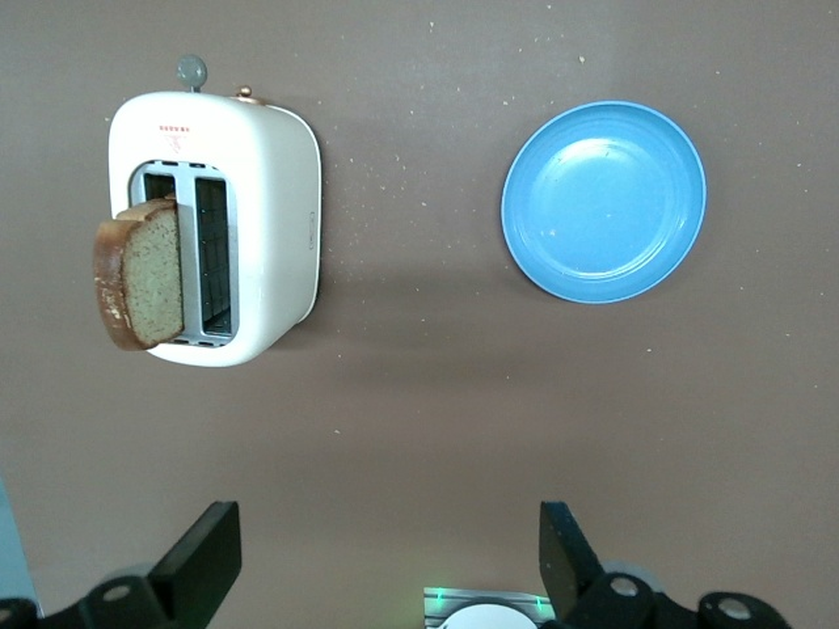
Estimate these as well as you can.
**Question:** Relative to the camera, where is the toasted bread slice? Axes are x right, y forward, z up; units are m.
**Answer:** (-0.201, 0.355, 0.052)

